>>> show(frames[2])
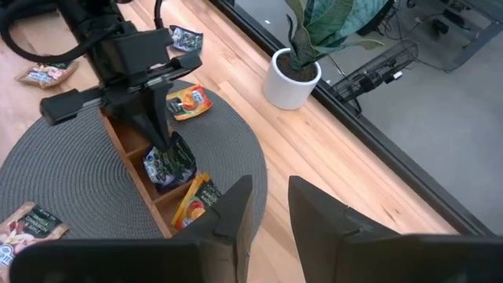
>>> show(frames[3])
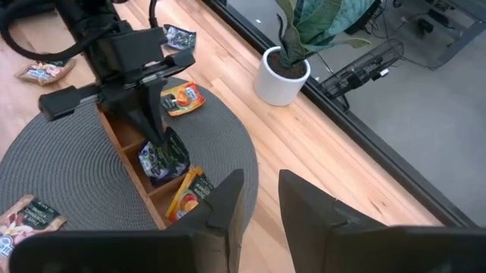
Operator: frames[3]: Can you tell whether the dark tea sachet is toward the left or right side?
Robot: left
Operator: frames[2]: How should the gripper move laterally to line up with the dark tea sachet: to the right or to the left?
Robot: left
